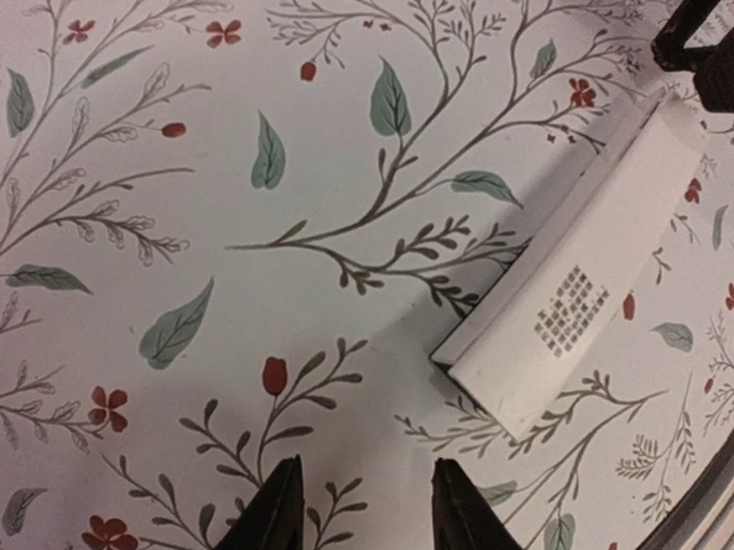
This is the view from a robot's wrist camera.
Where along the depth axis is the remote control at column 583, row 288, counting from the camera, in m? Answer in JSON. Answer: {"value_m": 0.109}
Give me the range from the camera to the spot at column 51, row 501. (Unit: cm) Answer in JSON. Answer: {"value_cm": 10.0}
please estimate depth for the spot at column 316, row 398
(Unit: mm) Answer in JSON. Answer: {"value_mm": 120}
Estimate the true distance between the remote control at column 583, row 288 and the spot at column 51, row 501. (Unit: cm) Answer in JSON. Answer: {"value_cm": 18.1}
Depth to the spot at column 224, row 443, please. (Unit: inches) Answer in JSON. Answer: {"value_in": 4.5}
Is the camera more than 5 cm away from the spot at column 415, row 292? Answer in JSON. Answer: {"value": true}
